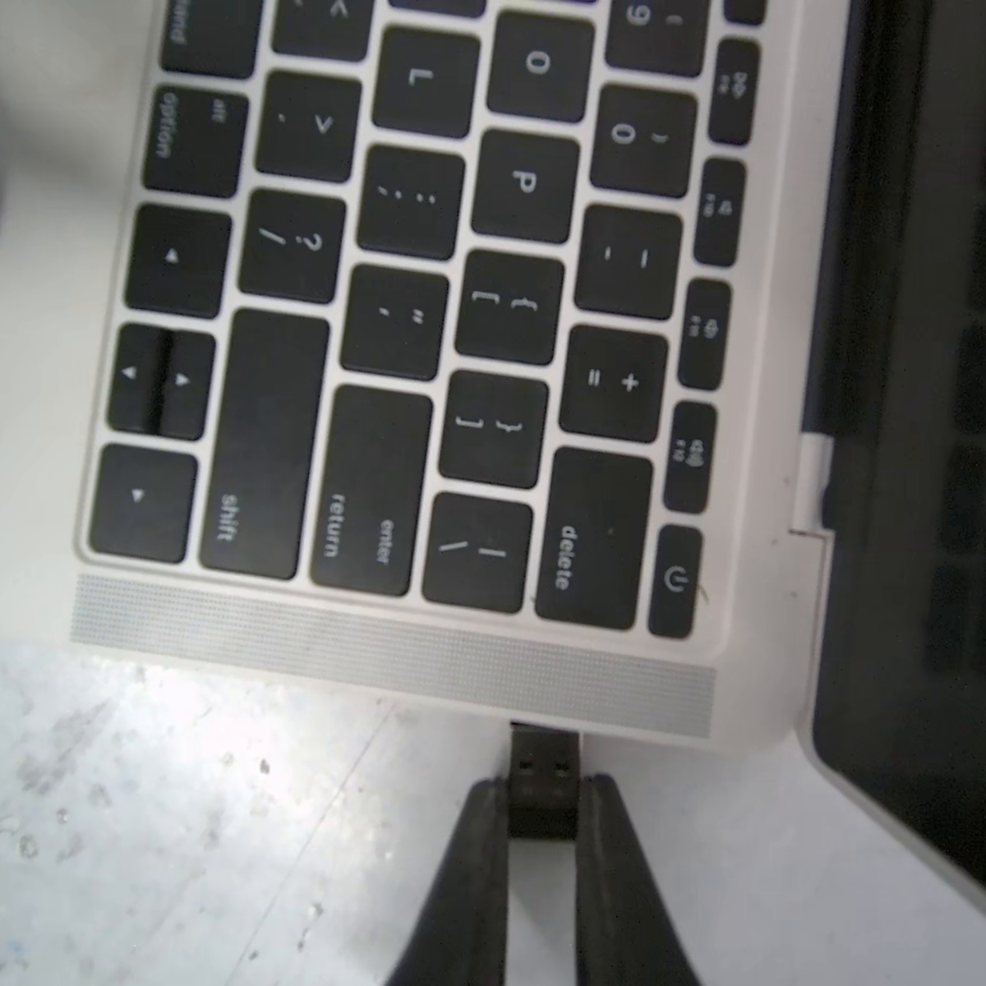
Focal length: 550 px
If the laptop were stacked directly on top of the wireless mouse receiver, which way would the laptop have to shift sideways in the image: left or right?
right
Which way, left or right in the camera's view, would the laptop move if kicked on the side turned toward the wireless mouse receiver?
left
